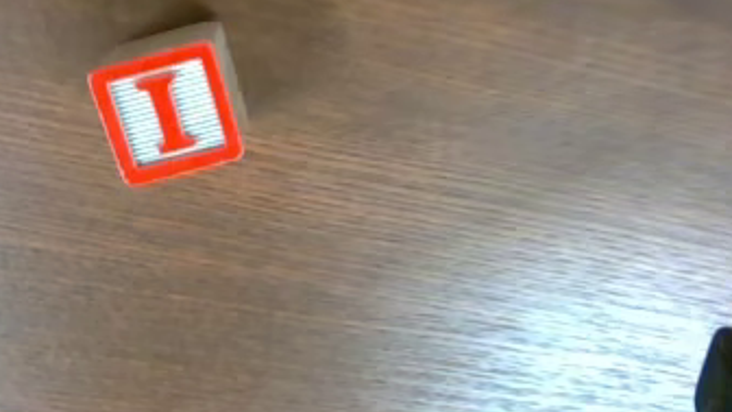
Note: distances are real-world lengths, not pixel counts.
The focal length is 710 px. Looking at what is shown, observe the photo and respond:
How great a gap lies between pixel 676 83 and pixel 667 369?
0.319ft

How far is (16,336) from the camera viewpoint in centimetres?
21.4

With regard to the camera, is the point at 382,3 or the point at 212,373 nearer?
the point at 382,3

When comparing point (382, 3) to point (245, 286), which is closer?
point (382, 3)

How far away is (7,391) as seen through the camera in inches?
8.70

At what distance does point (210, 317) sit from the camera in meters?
0.22

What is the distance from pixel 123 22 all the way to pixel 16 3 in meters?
0.03

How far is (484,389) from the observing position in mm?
241

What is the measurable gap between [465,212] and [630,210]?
5.1cm

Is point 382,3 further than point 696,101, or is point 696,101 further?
point 696,101

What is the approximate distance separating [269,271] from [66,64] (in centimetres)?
8.4

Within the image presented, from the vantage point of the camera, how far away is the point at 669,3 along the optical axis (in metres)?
0.20

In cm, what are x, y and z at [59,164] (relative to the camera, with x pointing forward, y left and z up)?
(19.3, 8.6, 1.2)

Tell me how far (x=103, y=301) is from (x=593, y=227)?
0.493 feet

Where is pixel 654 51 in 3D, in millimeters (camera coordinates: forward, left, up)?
(201, -80, 44)

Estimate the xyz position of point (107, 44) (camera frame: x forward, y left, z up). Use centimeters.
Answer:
(18.2, 6.9, 4.3)

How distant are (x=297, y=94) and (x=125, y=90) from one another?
0.05 m

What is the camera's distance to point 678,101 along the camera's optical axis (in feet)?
0.68

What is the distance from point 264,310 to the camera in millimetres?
220

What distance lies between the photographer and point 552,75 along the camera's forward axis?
0.20m

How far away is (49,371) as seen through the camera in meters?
0.22
